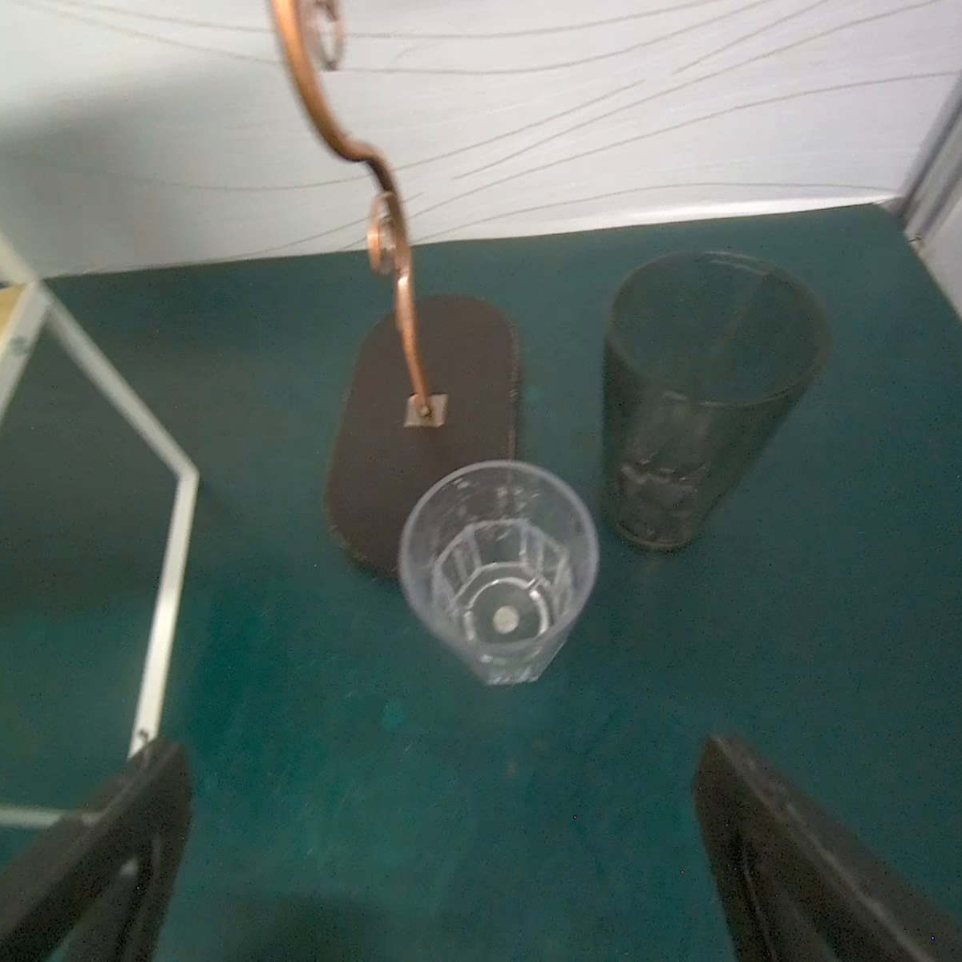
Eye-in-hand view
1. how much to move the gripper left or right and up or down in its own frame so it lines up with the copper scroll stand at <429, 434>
Left by 3 mm and down by 51 mm
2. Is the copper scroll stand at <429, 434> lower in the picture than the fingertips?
No
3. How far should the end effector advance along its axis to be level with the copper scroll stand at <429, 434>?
Approximately 273 mm
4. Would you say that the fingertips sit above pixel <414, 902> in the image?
Yes
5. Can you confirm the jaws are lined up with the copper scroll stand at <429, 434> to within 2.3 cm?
No
